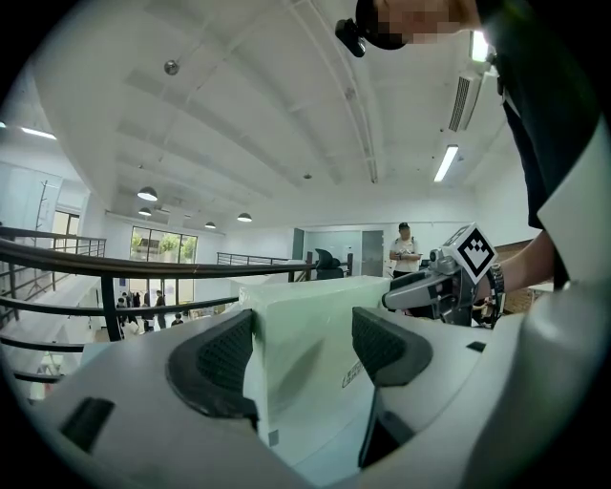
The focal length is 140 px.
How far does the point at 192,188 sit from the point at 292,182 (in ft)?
12.439

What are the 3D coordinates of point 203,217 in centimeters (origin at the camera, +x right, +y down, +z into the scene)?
(-479.3, -118.2, 606.7)

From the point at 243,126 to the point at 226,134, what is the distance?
0.437 metres

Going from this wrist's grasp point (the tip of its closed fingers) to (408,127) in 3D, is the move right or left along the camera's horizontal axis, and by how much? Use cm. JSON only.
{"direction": "right", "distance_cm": 197.9}

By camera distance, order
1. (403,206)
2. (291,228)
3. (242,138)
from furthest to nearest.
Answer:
(291,228) → (403,206) → (242,138)

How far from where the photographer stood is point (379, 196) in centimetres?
398.7

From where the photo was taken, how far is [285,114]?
2123 millimetres

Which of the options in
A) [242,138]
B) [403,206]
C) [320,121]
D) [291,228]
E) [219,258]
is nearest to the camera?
[320,121]

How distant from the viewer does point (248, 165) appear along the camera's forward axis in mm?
3961

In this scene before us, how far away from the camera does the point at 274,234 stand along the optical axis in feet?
19.166

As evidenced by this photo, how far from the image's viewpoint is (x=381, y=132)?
2180mm

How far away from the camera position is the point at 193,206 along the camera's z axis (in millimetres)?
5431

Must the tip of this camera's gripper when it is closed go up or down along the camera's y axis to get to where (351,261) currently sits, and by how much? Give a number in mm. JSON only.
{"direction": "down", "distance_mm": 535}

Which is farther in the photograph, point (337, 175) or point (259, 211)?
point (259, 211)

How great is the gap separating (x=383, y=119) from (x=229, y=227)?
7594 mm

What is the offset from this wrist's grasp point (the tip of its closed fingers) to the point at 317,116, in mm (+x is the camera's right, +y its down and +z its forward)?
(258, -2479, 2132)

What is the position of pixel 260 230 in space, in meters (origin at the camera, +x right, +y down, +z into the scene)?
(-1.929, -0.498, 6.221)

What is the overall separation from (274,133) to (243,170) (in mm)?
1907

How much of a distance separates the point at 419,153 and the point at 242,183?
533.1cm

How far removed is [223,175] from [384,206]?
5.096m

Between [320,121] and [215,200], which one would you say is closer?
[320,121]

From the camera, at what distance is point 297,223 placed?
5298mm

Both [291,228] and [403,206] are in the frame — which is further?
[291,228]

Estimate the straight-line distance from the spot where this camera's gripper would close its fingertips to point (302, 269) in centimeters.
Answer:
159.0

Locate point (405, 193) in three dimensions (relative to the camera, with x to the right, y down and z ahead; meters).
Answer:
(2.984, -1.425, 3.598)

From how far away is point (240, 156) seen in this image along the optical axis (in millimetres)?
3499

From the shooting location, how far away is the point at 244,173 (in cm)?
436.6
